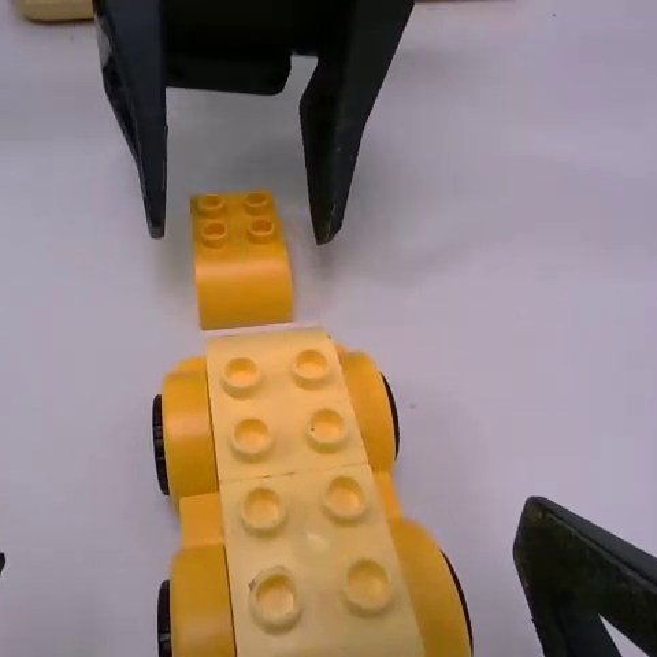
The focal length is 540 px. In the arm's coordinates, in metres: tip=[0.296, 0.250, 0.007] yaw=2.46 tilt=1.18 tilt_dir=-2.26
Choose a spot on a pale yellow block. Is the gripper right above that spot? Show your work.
Pale yellow block: at (319, 589)
Where the gripper would land: (255, 546)
Gap right in the image ≈ 0.011 m
Gap up in the image ≈ -0.008 m
Image right, in the arm's axes = (cos(yaw), sin(yaw)) = (cos(2.46), sin(2.46)) = (-0.777, 0.630)
Image up, in the arm's axes = (-sin(yaw), cos(yaw)) = (-0.630, -0.777)
Move = gap right * image right + gap up * image up = 0.011 * (-0.777, 0.630) + (-0.008) * (-0.630, -0.777) = (-0.004, 0.013) m
Target = tip + move = (0.296, 0.250) + (-0.004, 0.013) = (0.292, 0.263) m
Length of the move = sqrt((-0.004)^2 + 0.013^2) = 0.014 m
Lined up (within 0.02 m)? 0.014 < 0.02, so yes
